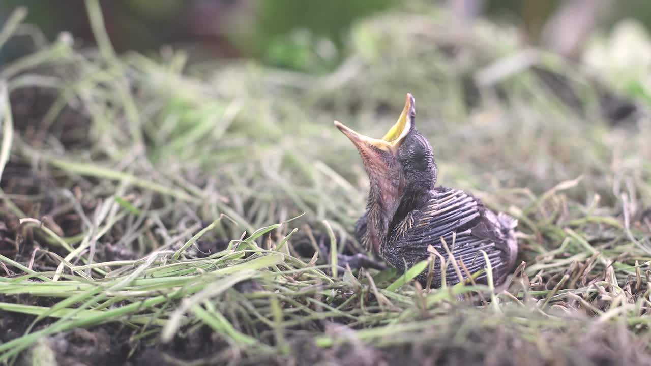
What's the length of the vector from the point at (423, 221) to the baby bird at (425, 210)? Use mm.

~4 millimeters.

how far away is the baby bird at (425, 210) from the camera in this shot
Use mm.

~258 millimeters.

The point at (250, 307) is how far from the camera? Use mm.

~227 millimeters.

